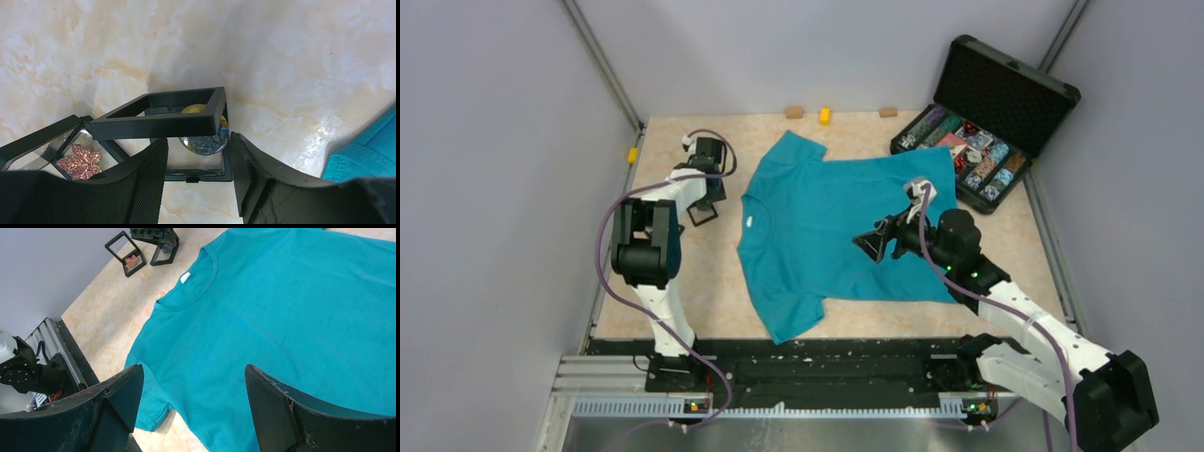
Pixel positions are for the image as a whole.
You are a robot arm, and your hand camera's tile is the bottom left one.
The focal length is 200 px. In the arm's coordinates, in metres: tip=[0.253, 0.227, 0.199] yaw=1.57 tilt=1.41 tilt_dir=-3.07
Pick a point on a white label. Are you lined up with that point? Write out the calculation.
White label: pixel (185, 277)
Where the gripper would land, going straight down: (244, 412)
Gap right in the image ≈ -0.094 m
Gap up in the image ≈ 0.295 m
Image right, in the arm's axes = (cos(yaw), sin(yaw)) = (cos(1.57), sin(1.57)) = (0.001, 1.000)
Image up, in the arm's axes = (-sin(yaw), cos(yaw)) = (-1.000, 0.001)
Move = gap right · image right + gap up · image up = -0.094 · (0.001, 1.000) + 0.295 · (-1.000, 0.001) = (-0.295, -0.094) m
Target = tip + move = (0.253, 0.227) + (-0.295, -0.094) = (-0.042, 0.133) m
Length of the move = √((-0.295)² + (-0.094)²) = 0.310 m
Lined up (within 0.02 m)? 0.310 ≥ 0.02, so no
